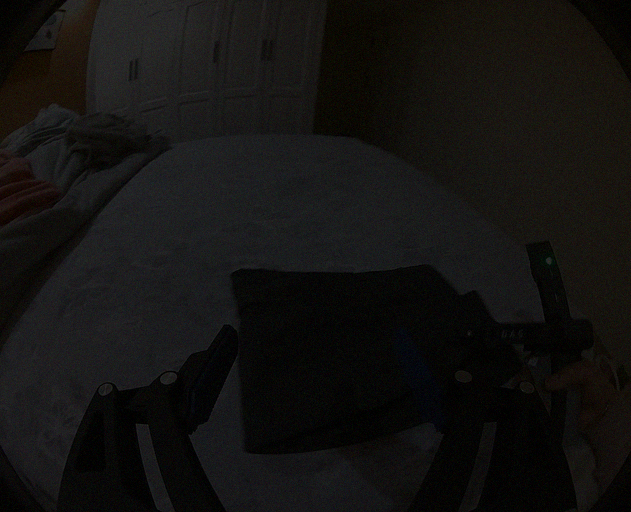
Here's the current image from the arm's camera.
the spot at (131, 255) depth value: 14.7 inches.
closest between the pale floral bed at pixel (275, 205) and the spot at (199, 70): The pale floral bed at pixel (275, 205).
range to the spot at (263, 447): 6.6 inches.
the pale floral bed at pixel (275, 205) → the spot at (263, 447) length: 19.7 inches.
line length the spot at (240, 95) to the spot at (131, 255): 78.0 inches.
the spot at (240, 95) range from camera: 66.2 inches.
